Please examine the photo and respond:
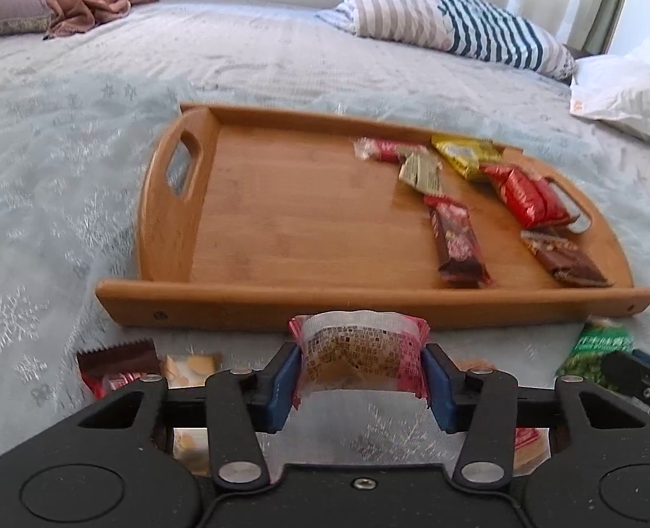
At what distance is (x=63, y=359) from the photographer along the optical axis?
0.167 meters

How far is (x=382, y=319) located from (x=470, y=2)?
1512 mm

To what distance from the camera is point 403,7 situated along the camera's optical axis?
1.051 metres

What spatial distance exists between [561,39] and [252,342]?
79.83 inches

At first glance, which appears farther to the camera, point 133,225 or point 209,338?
point 133,225

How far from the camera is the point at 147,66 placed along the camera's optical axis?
54.3 cm

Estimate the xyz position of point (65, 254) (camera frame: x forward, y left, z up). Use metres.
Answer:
(0.218, 0.160, 0.005)

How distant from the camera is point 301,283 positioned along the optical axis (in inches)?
9.10

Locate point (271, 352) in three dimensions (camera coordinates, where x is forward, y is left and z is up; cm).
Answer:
(19.8, 2.6, -4.3)

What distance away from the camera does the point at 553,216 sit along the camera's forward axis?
306mm

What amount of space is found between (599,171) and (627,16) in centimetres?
148.1

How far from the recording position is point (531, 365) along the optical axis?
0.699ft

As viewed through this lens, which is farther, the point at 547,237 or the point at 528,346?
the point at 547,237

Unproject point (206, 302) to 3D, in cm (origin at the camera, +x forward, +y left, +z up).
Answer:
(18.8, 5.5, -1.8)

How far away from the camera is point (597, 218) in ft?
1.012

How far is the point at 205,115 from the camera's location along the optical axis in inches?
13.75

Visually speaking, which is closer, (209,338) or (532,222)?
(209,338)

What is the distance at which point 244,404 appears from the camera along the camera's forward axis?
8.7 cm

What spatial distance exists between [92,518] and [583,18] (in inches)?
86.94

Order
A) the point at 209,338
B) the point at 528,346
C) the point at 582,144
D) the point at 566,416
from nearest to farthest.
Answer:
1. the point at 566,416
2. the point at 209,338
3. the point at 528,346
4. the point at 582,144

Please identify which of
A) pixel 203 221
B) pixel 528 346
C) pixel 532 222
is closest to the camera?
pixel 528 346

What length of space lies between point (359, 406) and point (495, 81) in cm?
102.8

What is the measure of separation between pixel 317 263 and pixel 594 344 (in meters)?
0.175
